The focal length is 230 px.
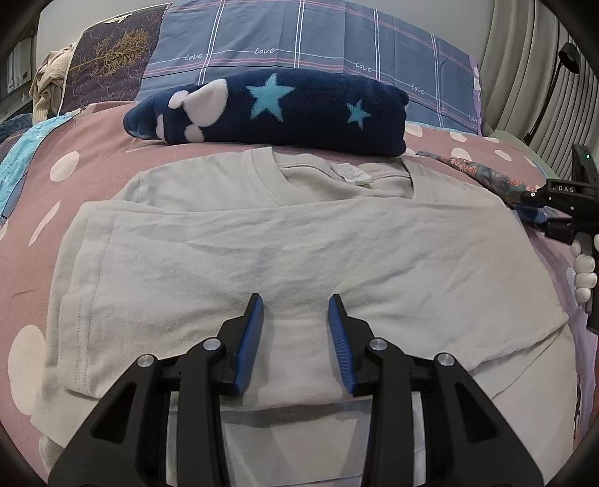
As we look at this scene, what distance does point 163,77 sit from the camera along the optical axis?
1.744 feet

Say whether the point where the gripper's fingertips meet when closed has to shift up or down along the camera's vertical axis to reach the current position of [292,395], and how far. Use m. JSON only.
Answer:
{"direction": "down", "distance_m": 0.031}

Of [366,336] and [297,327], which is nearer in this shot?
[366,336]

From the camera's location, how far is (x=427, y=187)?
0.209 metres

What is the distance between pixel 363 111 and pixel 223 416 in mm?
256

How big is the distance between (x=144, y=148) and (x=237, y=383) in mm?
302

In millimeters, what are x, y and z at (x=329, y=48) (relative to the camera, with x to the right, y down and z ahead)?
(111, -679, 591)

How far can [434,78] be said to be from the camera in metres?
0.676

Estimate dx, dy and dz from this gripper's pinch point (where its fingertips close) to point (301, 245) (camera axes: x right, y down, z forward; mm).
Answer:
(2, -33, 9)

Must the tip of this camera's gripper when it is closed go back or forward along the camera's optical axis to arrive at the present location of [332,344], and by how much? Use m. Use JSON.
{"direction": "back", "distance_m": 0.028}

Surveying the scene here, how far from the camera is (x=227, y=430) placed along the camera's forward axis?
0.069 meters

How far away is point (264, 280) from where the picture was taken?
0.398 feet

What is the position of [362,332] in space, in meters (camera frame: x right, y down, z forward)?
(0.027, 0.036, 0.087)

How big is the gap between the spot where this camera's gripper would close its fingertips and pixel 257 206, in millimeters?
73

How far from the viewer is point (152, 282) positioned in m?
0.110

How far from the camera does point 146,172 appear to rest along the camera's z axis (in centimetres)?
16.7

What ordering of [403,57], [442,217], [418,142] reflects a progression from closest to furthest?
[442,217] → [418,142] → [403,57]

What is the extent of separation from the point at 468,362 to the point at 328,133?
22.9cm

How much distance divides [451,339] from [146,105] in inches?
16.05

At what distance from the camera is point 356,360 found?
2.84 inches

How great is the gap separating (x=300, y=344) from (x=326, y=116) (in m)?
0.204

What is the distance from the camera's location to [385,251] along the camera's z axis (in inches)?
5.65

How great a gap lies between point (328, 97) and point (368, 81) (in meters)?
0.050

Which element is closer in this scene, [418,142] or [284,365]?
[284,365]

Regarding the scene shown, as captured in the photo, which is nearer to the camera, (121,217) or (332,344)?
(332,344)

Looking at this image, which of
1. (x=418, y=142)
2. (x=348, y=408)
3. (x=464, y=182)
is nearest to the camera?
(x=348, y=408)

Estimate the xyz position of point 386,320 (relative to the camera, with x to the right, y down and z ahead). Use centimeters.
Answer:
(4.7, 4.1, 11.2)
